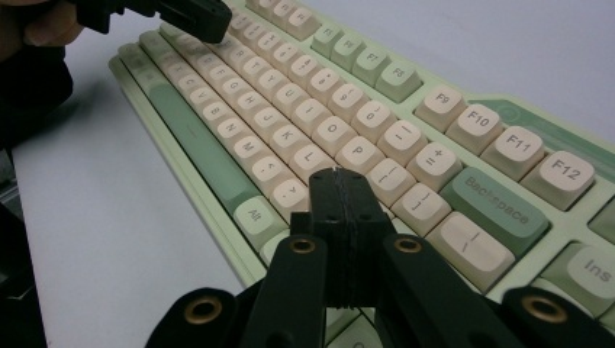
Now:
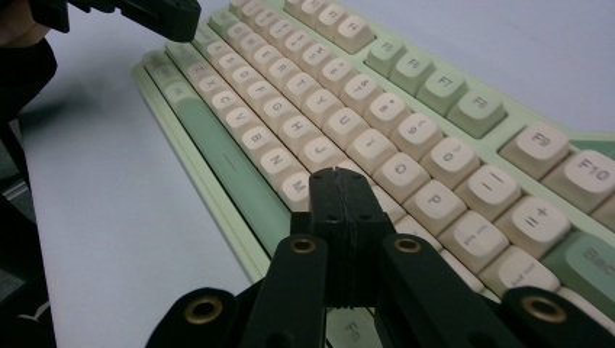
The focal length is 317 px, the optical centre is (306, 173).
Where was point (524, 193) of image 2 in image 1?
[429, 141]
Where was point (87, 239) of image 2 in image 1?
[68, 209]
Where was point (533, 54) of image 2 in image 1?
[461, 39]
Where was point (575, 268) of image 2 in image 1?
[458, 193]
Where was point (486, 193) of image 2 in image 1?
[397, 142]
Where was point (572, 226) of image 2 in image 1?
[463, 164]
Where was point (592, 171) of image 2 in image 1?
[477, 120]
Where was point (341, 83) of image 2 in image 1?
[289, 64]
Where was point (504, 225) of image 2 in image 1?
[411, 167]
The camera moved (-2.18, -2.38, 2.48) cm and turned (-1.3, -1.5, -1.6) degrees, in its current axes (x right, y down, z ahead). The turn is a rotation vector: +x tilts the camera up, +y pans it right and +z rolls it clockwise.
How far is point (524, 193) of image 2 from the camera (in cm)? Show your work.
Match in image 1: (429, 141)
Lens distortion: small
Without the rotation = (429, 141) rotated by (1.3, 1.5, 1.6) degrees = (440, 137)
Shift in x = 440 − 524 = -84 px
Pixels from centre = 440 − 306 = 134 px
Depth = (focal length × move right − pixels from centre × move ahead) / shift = (317 × (-2.18) − 134 × 2.48) / (-84) = (-691.06 − 332.32) / (-84) = -1023.38 / (-84) = 12.2 cm
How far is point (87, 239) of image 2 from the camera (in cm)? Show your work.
Match in image 1: (68, 209)
Lens distortion: small
Without the rotation = (68, 209) rotated by (1.3, 1.5, 1.6) degrees = (80, 195)
Shift in y = 195 − 239 = -44 px
Pixels from centre = 195 − 173 = 22 px
Depth = (focal length × move down − pixels from centre × move ahead) / shift = (317 × (-2.38) − 22 × 2.48) / (-44) = (-754.46 − 54.56) / (-44) = -809.02 / (-44) = 18.4 cm
